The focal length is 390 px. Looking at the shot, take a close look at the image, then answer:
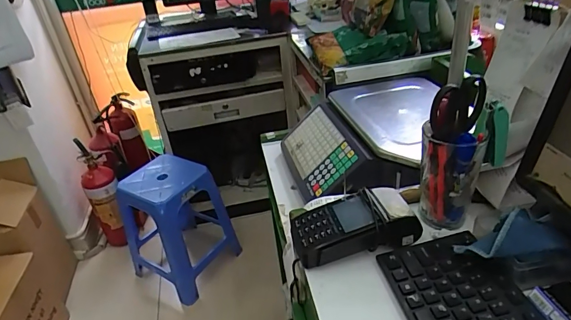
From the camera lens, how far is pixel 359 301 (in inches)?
17.97

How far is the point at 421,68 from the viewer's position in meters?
1.026

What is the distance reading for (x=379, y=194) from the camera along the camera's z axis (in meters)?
0.533

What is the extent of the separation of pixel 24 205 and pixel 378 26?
1408 millimetres

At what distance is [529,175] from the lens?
0.454 meters

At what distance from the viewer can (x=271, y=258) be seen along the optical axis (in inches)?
63.93

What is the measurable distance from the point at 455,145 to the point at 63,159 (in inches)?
66.03

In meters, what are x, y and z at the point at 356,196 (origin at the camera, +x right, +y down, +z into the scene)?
(0.097, 0.050, 0.540)

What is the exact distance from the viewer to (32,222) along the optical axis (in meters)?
1.445

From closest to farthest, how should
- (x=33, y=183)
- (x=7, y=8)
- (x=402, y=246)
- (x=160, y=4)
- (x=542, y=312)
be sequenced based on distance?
1. (x=542, y=312)
2. (x=402, y=246)
3. (x=7, y=8)
4. (x=33, y=183)
5. (x=160, y=4)

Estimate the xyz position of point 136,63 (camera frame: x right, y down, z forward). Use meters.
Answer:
(-0.602, -0.389, 1.588)

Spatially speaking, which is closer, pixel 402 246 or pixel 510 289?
pixel 510 289

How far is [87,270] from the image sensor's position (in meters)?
1.799

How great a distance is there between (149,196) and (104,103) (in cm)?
102.1

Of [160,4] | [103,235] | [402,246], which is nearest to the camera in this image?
[402,246]

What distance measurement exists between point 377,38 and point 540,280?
29.73 inches

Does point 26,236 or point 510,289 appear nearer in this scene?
point 510,289

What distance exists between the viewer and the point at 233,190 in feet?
6.611

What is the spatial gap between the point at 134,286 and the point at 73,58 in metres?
1.283

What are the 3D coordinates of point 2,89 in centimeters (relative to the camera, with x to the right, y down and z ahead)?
(-95.1, -23.7, 132.4)

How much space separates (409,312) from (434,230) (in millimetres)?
141

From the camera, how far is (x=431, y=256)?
0.480 meters
